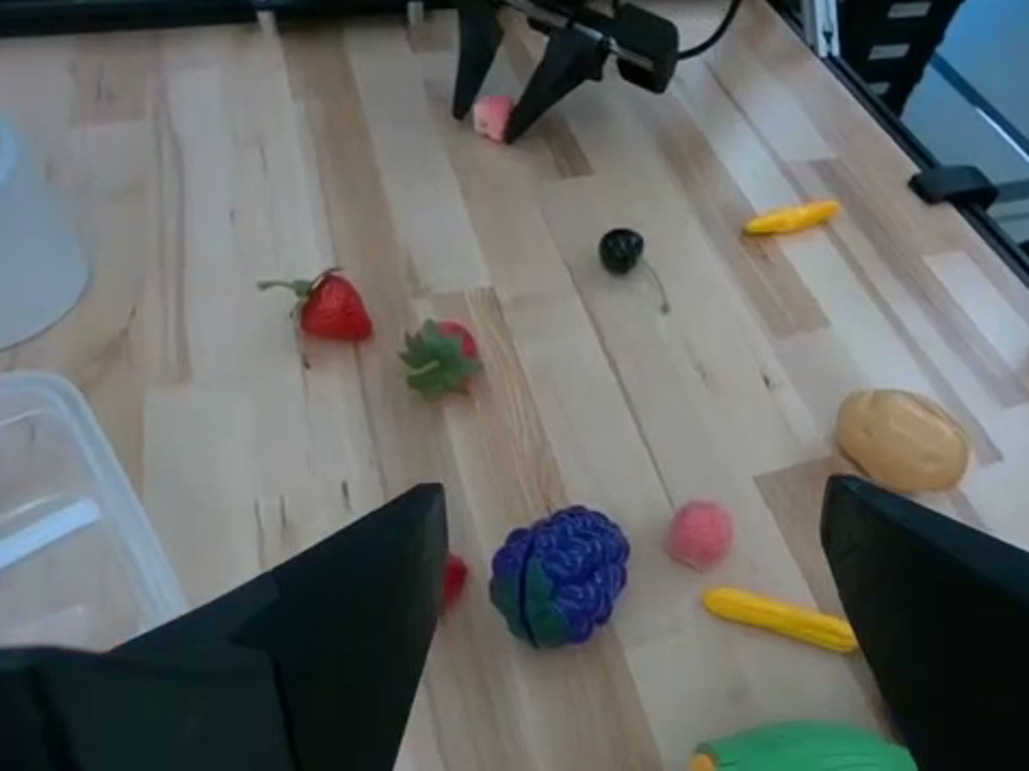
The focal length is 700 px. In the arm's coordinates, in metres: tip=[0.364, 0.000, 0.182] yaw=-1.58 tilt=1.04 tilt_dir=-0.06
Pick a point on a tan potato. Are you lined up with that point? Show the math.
Tan potato: at (900, 438)
Going straight down, the gripper lands at: (557, 764)
Gap right in the image ≈ 0.151 m
Gap up in the image ≈ 0.126 m
Image right, in the arm's axes = (cos(yaw), sin(yaw)) = (cos(-1.58), sin(-1.58)) = (-0.009, -1.000)
Image up, in the arm's axes = (-sin(yaw), cos(yaw)) = (1.000, -0.009)
Move = gap right × image right + gap up × image up = 0.151 × (-0.009, -1.000) + 0.126 × (1.000, -0.009) = (0.125, -0.152) m
Target = tip + move = (0.364, 0.000) + (0.125, -0.152) = (0.489, -0.152) m
Length of the move = √(0.125² + (-0.152)²) = 0.197 m
Lined up (within 0.02 m)? 0.197 ≥ 0.02, so no
